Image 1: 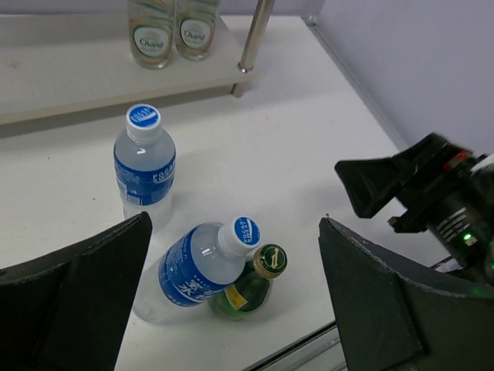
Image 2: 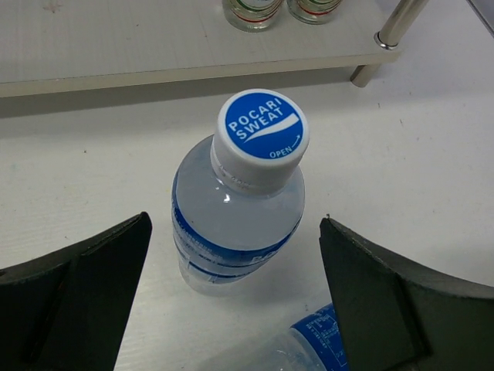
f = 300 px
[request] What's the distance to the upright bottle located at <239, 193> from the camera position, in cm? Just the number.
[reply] 10.7
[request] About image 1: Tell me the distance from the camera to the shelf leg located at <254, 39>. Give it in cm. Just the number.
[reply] 49.7
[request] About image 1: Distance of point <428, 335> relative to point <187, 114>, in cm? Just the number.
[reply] 53.2
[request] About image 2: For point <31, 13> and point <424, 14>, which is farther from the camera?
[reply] point <424, 14>
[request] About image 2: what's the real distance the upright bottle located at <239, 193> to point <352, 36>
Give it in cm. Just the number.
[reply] 31.8
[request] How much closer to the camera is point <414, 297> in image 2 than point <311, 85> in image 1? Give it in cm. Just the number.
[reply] 61.7
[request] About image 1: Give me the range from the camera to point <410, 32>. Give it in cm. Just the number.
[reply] 66.3
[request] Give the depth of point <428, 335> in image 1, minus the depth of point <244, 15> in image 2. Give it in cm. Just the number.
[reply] -23.3
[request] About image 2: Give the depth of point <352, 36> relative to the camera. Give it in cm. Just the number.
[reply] 34.3
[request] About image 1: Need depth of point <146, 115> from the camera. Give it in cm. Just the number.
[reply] 26.6
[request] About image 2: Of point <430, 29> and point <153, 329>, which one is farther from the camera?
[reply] point <430, 29>
